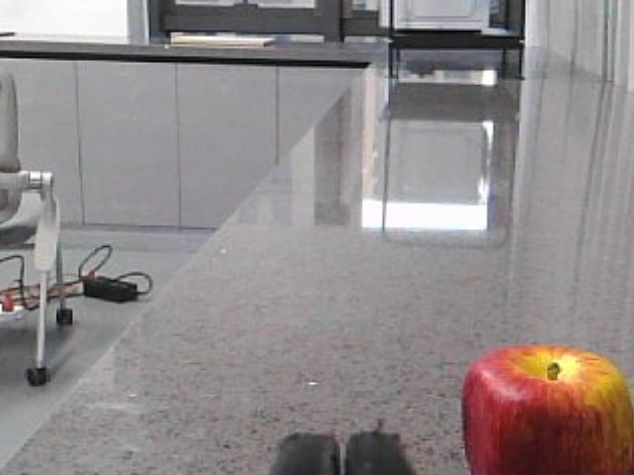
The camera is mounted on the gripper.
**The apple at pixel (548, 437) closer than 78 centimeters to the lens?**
yes

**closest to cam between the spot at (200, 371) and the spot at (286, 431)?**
the spot at (286, 431)

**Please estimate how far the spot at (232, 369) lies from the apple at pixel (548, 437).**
23.9 centimeters

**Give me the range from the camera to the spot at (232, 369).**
56.8 centimeters

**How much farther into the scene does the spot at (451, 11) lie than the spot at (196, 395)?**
222.4 centimeters

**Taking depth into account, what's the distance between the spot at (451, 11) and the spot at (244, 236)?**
200.5 centimeters

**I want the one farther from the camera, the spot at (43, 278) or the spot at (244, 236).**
the spot at (43, 278)

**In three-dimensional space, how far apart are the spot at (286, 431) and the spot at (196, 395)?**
6.9 centimeters

